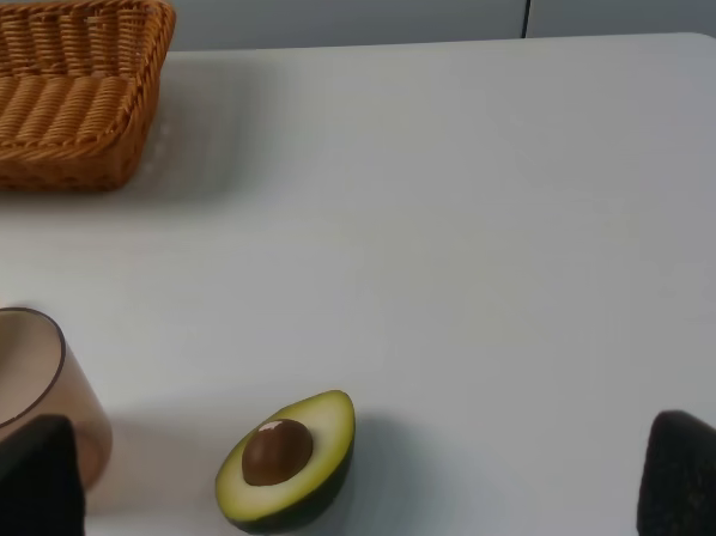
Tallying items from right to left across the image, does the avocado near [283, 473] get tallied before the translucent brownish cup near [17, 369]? yes
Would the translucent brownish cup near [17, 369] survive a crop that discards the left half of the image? no
